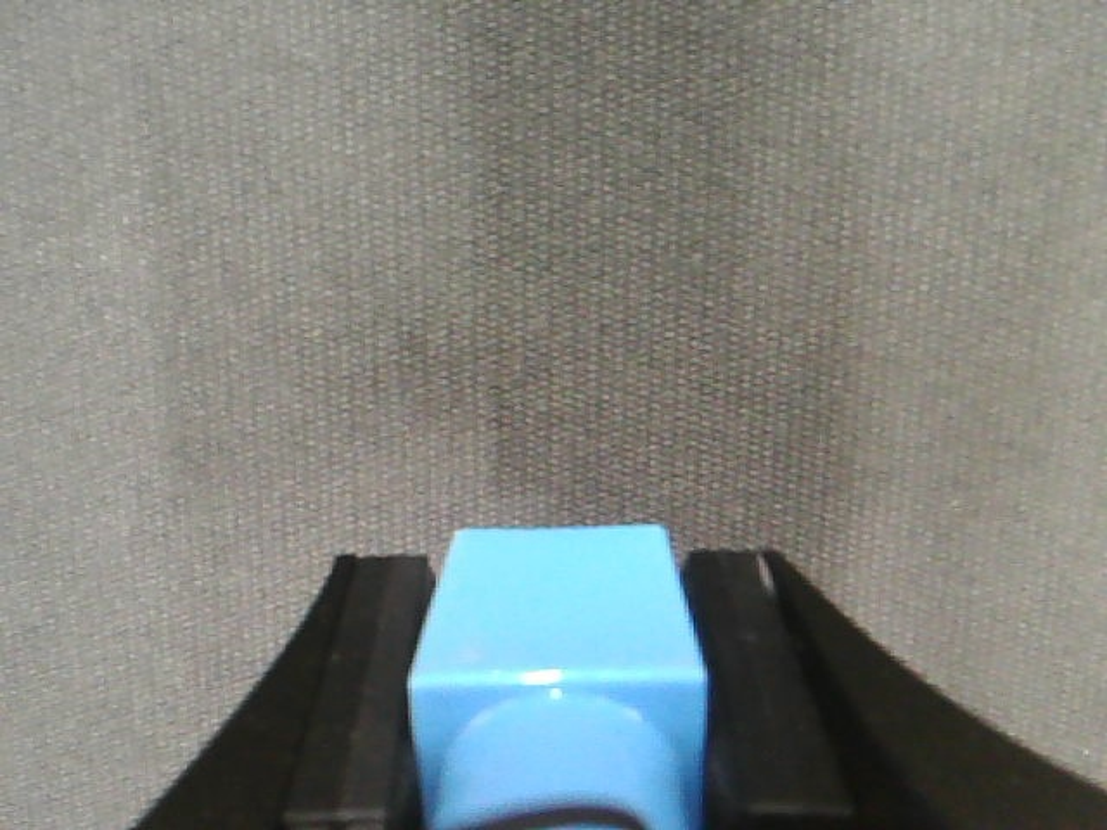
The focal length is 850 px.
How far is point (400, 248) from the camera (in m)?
0.156
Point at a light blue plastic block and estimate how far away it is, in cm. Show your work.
Location: (559, 678)
Opposite edges: (410, 677), (706, 677)
Size in the image = 706 - 410 = 296 px
Physical size ~ 2.8 cm
Distance from the camera = focal length * physical size / size in the image = 850 * 2.8 / 296 = 8.0 cm
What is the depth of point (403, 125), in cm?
15.3
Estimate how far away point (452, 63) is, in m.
0.150
